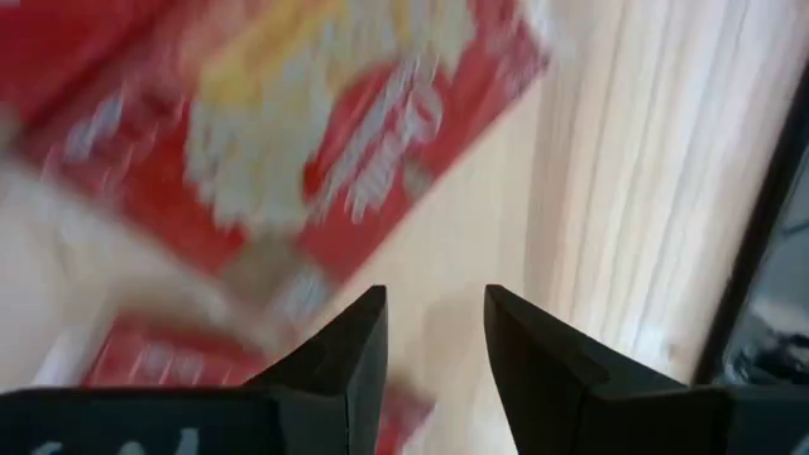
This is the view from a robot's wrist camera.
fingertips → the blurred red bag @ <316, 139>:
72 millimeters.
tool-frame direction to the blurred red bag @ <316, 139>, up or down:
Up.
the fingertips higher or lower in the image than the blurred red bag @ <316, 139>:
Lower.
